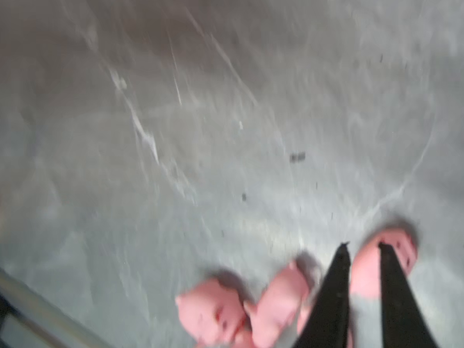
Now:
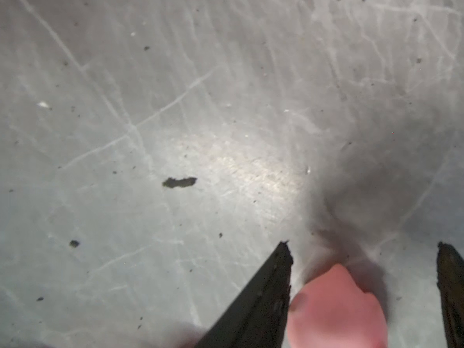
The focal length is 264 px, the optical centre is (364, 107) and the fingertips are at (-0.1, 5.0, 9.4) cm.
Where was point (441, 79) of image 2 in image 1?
[423, 89]
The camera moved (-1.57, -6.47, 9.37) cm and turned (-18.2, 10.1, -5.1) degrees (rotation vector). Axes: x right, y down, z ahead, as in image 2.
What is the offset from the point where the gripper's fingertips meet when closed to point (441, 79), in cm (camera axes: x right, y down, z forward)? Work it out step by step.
In image 1: (423, 89)
Lens distortion: small
With the camera's turn undone = (423, 89) rotated by (18.2, -10.1, 5.1) degrees = (383, 5)
Disparity in y = 5 - 79 = -74 px
Pixels from centre = 5 - 107 = -102 px
Depth = (focal length * move down - pixels from centre * move ahead) / disparity = (264 * (-6.47) - (-102) * 9.37) / (-74) = (-1708.08 - (-955.74)) / (-74) = -752.34 / (-74) = 10.2 cm
Right of the camera = (x - centre x) * depth / focal length = (441 - 364) * 10.2 / 264 = 3.0 cm
Down from the camera = (y - centre y) * depth / focal length = (79 - 107) * 10.2 / 264 = -1.1 cm
Offset = (right, down, depth) - fingertips = (3.0, -1.1, 10.2) - (-0.1, 5.0, 9.4) = (3.1, -6.1, 0.8) cm
Is that point where the fingertips would close? no
